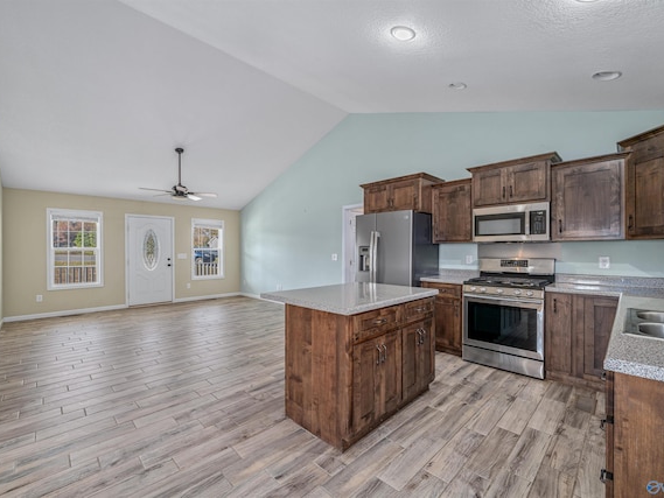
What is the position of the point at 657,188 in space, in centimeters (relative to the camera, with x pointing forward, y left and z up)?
(266, -257, 48)

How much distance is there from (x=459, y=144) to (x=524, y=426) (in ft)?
11.1

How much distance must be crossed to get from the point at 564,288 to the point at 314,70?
323 centimetres

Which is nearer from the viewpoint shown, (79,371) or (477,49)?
(477,49)

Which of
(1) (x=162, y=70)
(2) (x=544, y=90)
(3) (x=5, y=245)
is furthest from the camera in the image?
(3) (x=5, y=245)

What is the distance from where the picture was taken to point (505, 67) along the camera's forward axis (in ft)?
8.52

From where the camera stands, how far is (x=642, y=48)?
207 cm

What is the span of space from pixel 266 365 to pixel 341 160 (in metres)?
3.86

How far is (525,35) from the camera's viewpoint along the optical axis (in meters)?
2.10

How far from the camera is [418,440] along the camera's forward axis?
2.20 metres

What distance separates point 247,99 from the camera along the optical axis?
14.9ft

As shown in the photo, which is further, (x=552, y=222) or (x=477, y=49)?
(x=552, y=222)

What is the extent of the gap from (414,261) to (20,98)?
5107 millimetres

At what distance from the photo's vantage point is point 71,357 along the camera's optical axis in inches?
147

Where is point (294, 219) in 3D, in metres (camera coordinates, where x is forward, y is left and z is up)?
(6.87, 0.81, 0.62)

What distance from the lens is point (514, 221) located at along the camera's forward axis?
3.57m

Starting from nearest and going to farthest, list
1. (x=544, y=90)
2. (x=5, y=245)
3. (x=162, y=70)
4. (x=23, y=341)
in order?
(x=544, y=90)
(x=162, y=70)
(x=23, y=341)
(x=5, y=245)

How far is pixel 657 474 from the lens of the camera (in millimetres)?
1034

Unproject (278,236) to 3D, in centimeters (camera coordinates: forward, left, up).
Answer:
(729, 123, 29)

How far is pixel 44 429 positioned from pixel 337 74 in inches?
153

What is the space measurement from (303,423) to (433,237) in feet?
9.49

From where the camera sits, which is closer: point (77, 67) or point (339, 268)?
point (77, 67)

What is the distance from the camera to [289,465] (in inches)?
75.3
